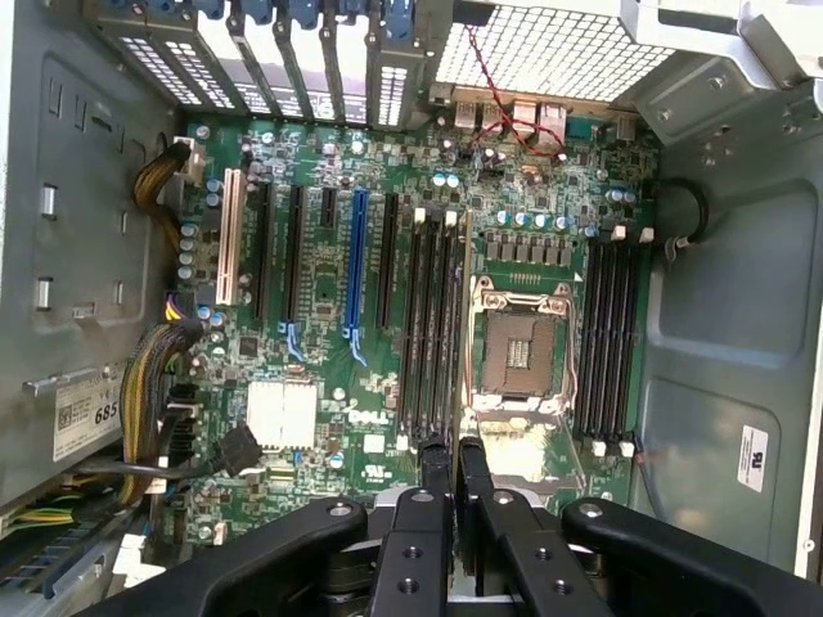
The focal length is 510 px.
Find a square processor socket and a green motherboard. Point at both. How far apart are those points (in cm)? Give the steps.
Square processor socket: at (518, 359), depth ~ 35.0 cm
Green motherboard: at (376, 292), depth ~ 34.1 cm
Difference across the image ~ 10.8 cm
Depth difference = 35.0 - 34.1 = 0.9 cm
Distance = sqrt(difference across the image**2 + depth difference**2) = sqrt(10.8**2 + 0.9**2) = 10.8 cm
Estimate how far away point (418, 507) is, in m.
0.108
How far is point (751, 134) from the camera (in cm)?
25.9
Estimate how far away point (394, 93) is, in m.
0.272
